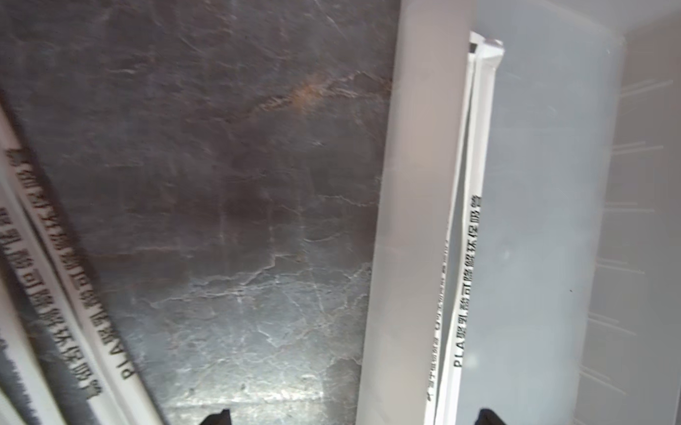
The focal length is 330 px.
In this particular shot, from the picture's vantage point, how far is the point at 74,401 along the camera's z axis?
132mm

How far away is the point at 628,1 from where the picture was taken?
194mm

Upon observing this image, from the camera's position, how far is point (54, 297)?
13.1 centimetres

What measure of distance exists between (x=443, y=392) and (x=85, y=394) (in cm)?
16.9

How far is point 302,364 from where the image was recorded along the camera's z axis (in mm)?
162

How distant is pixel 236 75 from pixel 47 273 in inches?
4.17

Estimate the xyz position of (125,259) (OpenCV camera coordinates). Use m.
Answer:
(-0.089, 0.019, 0.138)

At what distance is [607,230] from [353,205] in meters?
0.182

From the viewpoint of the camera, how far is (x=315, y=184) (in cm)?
16.4

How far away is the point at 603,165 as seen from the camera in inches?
8.76

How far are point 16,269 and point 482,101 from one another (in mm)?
218

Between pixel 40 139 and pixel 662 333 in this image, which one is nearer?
pixel 40 139

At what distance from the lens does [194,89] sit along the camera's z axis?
0.480 ft

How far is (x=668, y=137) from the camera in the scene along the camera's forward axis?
19.5cm

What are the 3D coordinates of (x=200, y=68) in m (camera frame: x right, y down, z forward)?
(-0.059, -0.056, 0.147)

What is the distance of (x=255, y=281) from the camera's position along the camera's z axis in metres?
0.155

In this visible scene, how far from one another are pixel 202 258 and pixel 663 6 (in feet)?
0.927

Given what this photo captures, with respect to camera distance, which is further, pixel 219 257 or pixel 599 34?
pixel 599 34

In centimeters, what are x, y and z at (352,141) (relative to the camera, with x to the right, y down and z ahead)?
(0.6, -3.3, 16.9)

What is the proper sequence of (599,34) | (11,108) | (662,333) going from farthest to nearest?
(599,34) → (662,333) → (11,108)

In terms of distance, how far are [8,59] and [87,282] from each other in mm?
80

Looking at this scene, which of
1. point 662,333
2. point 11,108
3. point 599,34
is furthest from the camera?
point 599,34

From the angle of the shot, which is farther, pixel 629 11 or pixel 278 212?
pixel 629 11
